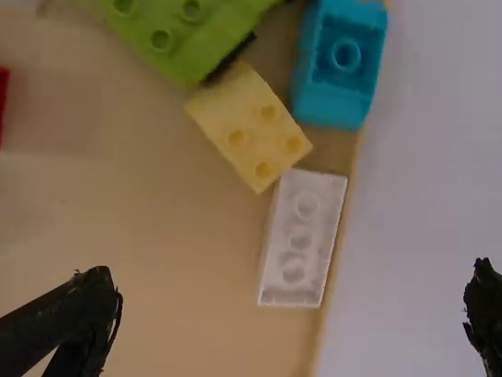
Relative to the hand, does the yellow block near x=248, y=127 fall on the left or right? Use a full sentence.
To reach the yellow block near x=248, y=127, the hand has to go left.

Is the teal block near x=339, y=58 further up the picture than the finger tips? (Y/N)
Y.

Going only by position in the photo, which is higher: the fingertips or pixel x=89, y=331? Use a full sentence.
The fingertips are higher in the photo.

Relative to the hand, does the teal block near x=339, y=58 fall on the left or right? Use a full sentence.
To reach the teal block near x=339, y=58, the hand has to go right.

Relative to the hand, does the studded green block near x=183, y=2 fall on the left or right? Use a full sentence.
To reach the studded green block near x=183, y=2, the hand has to go left.

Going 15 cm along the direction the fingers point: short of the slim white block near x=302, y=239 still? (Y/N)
N

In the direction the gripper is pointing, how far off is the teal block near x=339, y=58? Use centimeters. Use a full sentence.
The forward distance from the fingertips along the gripper's pointing direction to the teal block near x=339, y=58 is 8.8 cm.

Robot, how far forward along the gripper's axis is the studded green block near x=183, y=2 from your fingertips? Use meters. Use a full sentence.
The along-axis distance from the fingertips to the studded green block near x=183, y=2 works out to 0.071 m.

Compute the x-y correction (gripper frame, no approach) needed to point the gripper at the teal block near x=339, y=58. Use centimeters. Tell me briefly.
You'd move 2.2 cm to the right and 4.3 cm up.

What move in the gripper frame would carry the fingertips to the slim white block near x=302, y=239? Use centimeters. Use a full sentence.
Go 0.6 cm to the right, 3.6 cm down and 6.5 cm forward.

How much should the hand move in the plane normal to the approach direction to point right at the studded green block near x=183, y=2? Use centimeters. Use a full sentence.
It's 3.8 cm to the left and 6.6 cm up in the gripper's frame.

